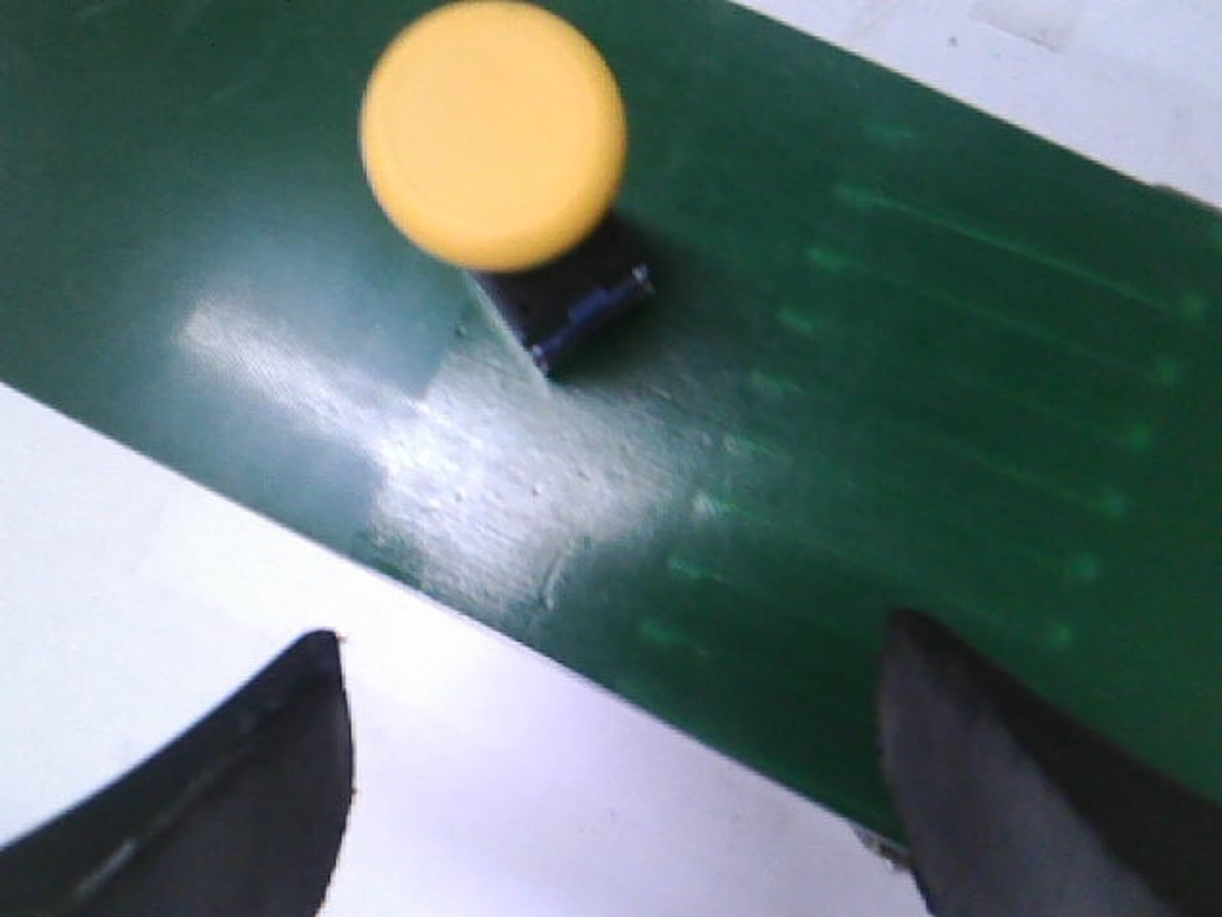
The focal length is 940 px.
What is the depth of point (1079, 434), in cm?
20.1
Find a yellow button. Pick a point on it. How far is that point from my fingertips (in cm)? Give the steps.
Where the fingertips would meet: pixel (629, 694), depth ~ 11.7 cm
Yellow button: pixel (493, 125), depth ~ 12.0 cm
Forward = object depth - fingertip depth = 12.0 - 11.7 = 0.3 cm
Right of the fingertips ~ -1.7 cm
Down from the fingertips ~ -7.1 cm
Distance = sqrt(forward**2 + right**2 + down**2) = sqrt(0.3**2 + (-1.7)**2 + (-7.1)**2) = 7.3 cm
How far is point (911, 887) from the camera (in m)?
0.258
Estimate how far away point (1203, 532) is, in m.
0.198
